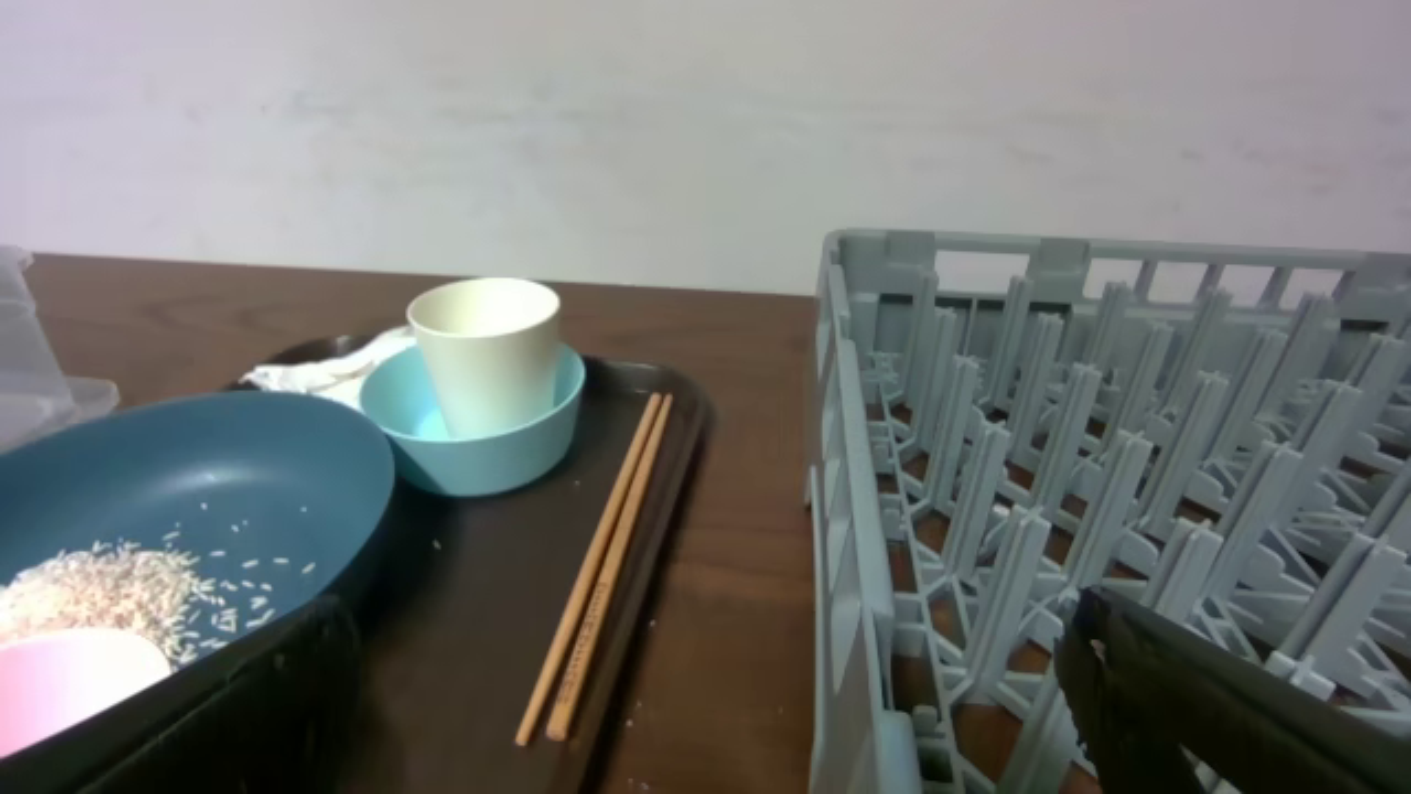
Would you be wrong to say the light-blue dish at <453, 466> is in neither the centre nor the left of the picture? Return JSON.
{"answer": "yes"}

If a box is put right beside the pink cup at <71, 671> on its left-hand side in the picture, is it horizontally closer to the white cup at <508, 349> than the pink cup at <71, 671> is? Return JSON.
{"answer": "no"}

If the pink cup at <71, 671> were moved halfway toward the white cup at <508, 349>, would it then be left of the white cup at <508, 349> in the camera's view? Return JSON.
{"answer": "yes"}

